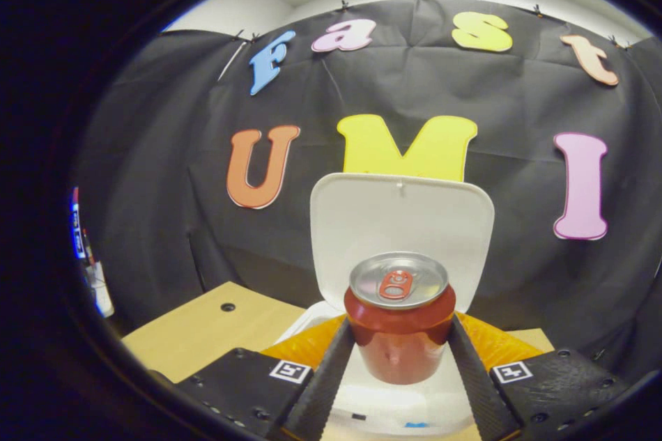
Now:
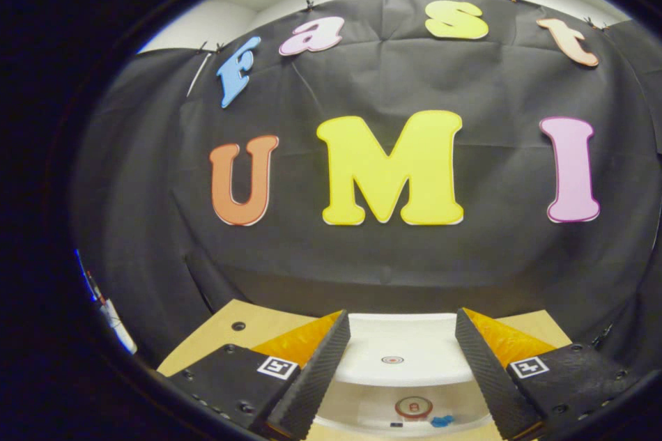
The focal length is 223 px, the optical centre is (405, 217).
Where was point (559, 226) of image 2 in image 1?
[564, 242]
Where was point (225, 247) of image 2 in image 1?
[231, 228]
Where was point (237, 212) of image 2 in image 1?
[249, 194]
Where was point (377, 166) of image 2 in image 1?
[390, 165]
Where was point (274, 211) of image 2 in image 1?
[284, 198]
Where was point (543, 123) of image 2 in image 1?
[557, 138]
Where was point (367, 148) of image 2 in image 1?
[383, 147]
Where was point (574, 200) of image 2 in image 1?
[582, 217]
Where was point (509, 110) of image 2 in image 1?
[525, 122]
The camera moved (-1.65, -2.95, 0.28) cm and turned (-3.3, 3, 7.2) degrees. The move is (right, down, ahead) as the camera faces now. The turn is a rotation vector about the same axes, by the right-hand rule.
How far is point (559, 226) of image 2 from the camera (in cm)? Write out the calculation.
Match in image 1: (564, 242)
Lens distortion: too large to triangulate
Depth by eye ≈ 46.5 cm
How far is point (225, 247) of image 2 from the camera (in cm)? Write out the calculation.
Match in image 1: (231, 228)
Lens distortion: too large to triangulate
Depth by eye ≈ 57.2 cm
